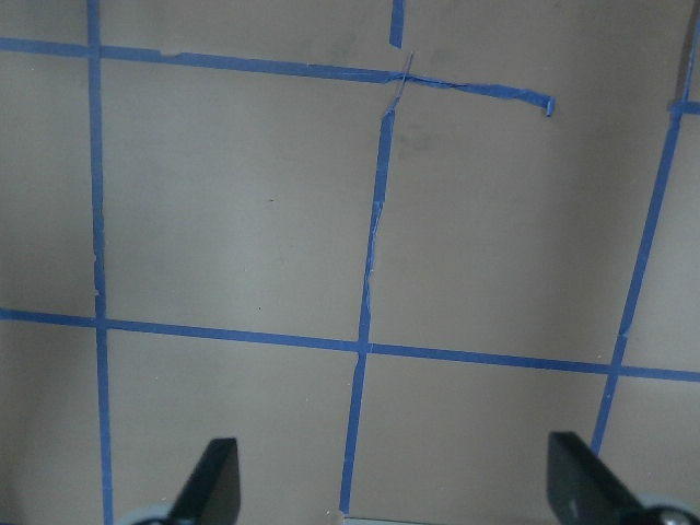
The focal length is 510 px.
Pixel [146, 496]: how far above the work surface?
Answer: Its height is 0.0 cm.
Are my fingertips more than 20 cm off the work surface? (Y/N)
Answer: Y
